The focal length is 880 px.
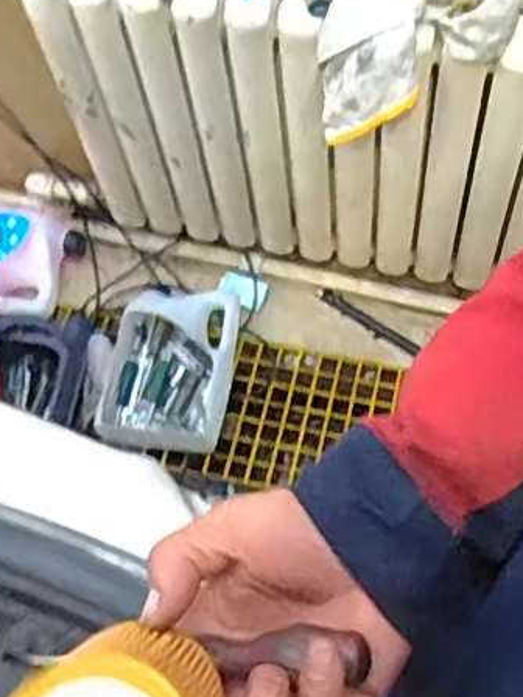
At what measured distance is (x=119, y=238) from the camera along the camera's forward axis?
5.661 feet

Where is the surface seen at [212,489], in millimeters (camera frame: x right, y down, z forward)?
(-82, 245, 1581)

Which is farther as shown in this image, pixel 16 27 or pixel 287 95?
pixel 16 27

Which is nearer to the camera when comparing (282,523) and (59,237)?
(282,523)

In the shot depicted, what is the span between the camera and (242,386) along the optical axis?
164.0cm

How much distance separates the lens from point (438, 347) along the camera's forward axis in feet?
1.359

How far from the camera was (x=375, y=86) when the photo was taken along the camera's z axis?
105.6cm

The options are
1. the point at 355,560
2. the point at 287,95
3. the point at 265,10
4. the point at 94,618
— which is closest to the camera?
the point at 355,560

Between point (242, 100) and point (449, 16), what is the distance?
35.3 centimetres

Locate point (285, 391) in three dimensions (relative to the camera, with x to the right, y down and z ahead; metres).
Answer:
(0.047, 0.077, 1.624)

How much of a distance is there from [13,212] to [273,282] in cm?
51.8

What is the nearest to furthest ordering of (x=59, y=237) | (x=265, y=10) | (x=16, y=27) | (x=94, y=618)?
1. (x=94, y=618)
2. (x=265, y=10)
3. (x=16, y=27)
4. (x=59, y=237)

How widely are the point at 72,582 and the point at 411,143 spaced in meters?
0.769

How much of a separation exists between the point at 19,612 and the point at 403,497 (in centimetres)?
43.7

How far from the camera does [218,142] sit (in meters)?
1.334

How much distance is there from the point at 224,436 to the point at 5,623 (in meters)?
0.894

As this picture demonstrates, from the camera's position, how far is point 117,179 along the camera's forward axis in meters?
1.503

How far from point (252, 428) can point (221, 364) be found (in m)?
0.128

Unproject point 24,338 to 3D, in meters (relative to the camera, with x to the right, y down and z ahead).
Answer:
(-0.415, -0.021, 1.613)

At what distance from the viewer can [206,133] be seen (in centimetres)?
132.3

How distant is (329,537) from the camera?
385 millimetres

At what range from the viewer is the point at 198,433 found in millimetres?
1560
